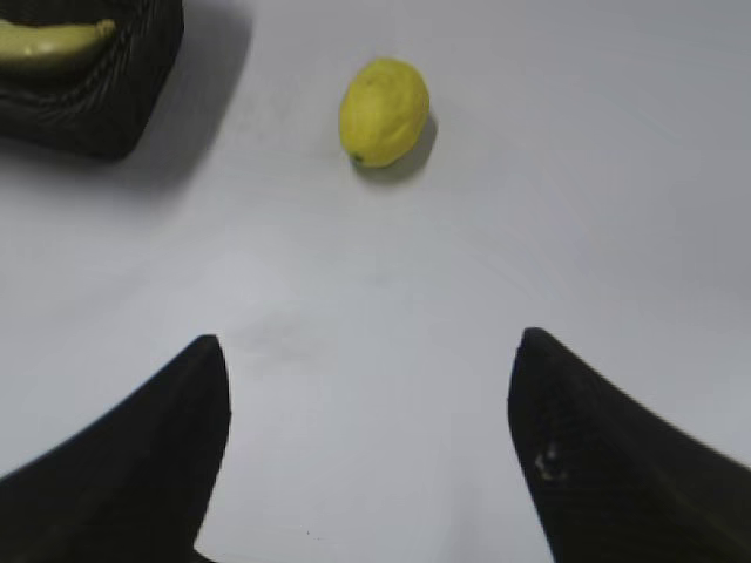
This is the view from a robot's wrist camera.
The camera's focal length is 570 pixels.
[request] How should I move — left/right, up/down — so the gripper aims at the basket at x=95, y=114?
A) 6.4 inches right; 0.3 inches up B) 6.4 inches left; 0.3 inches up
[reply] B
[request] Lateral shift needed to align the end effector with the banana?
A) 8.9 inches right B) 8.9 inches left
[reply] B
[request] Quick one: in the hand's frame, is the banana up or down from the tool line, and how far?
A) 1.4 inches up B) 1.4 inches down
[reply] A
